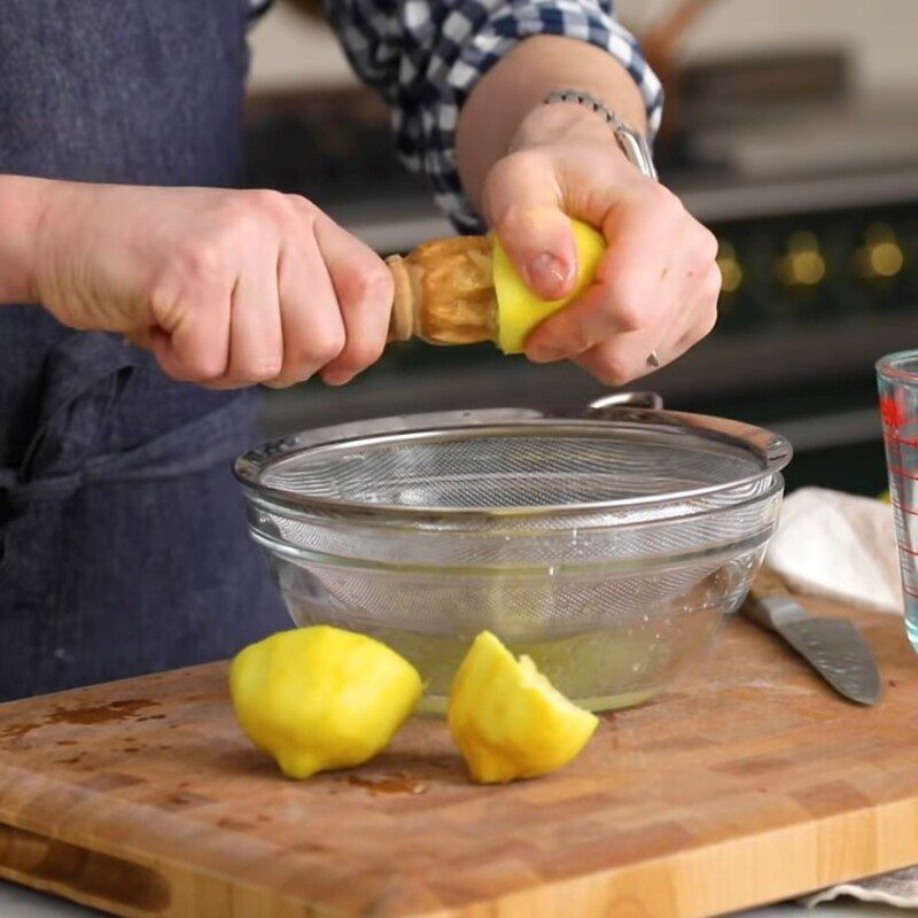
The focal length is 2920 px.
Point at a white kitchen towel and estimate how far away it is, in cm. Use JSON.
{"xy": [838, 549], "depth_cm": 145.2}
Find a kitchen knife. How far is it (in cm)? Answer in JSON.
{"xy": [817, 640], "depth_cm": 133.0}
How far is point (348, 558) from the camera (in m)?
1.236
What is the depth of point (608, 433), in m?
1.382
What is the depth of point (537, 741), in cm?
113.7
